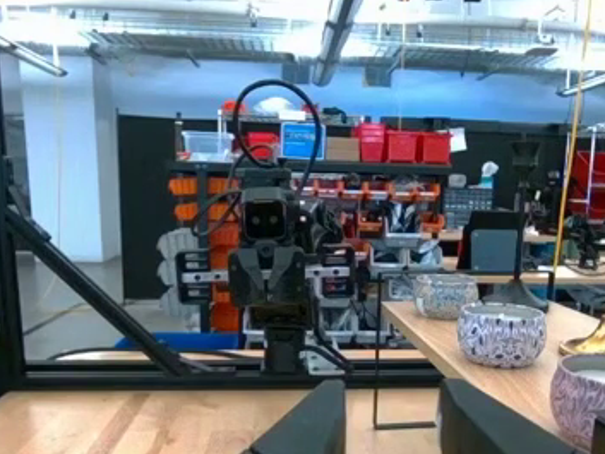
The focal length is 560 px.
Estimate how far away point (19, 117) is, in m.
4.840
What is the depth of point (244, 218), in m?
0.581
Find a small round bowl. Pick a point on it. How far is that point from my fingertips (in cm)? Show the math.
Where the fingertips would meet: pixel (390, 400), depth ≈ 10.9 cm
Small round bowl: pixel (499, 328), depth ≈ 37.2 cm
Ahead = object depth - fingertip depth = 37.2 - 10.9 = 26.3 cm
Right of the fingertips ≈ 9.9 cm
Down from the fingertips ≈ -0.4 cm
Distance = √(ahead² + right² + down²) = √(26.3² + 9.9² + (-0.4)²) = 28.1 cm
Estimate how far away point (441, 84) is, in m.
4.894
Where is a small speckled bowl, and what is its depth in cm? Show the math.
Position in the image: (446, 292)
Opposite edges: (413, 297), (477, 297)
Apparent size = 477 - 413 = 64 px
Real size ≈ 5.9 cm
Distance from the camera = focal length · real size / apparent size = 560 · 5.9 / 64 = 51.6 cm
